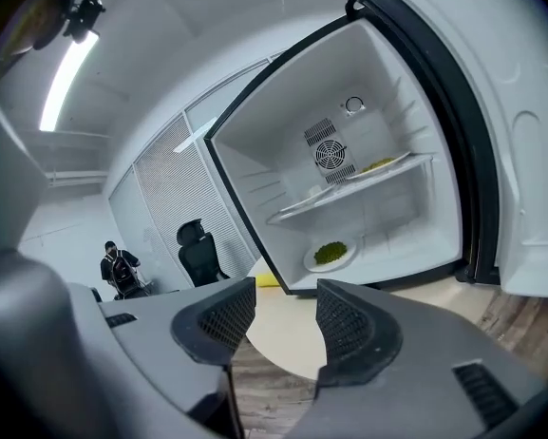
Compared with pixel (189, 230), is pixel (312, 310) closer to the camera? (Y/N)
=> Y
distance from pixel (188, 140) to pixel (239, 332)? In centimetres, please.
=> 189.2
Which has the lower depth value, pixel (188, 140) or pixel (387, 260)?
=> pixel (387, 260)
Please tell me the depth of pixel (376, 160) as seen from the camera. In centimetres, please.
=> 30.6
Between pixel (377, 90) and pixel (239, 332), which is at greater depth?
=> pixel (377, 90)
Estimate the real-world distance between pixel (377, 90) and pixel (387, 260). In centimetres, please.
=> 36.5
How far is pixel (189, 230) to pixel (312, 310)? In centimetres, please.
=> 113.1
